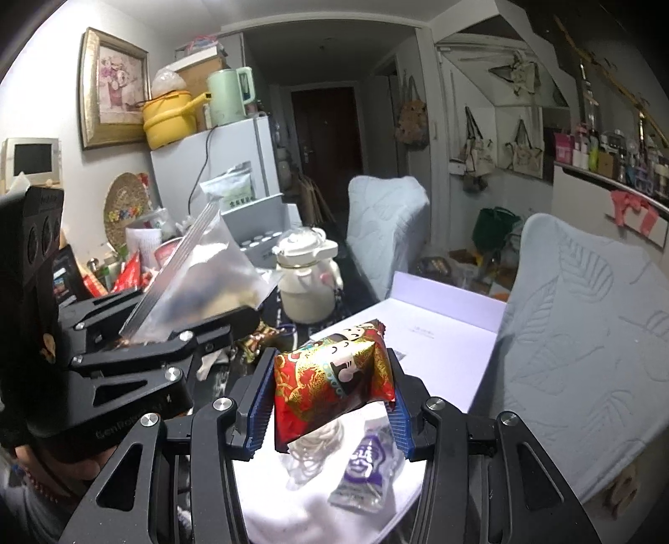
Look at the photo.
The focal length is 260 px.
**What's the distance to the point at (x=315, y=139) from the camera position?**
3280 mm

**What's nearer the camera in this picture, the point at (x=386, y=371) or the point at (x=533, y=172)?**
the point at (x=386, y=371)

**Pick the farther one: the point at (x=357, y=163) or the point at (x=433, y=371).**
the point at (x=357, y=163)

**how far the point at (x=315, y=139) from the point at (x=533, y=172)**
2847 mm

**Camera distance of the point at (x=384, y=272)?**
539 mm

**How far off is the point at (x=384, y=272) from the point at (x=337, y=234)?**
373 mm

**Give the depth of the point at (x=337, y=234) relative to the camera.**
871 mm

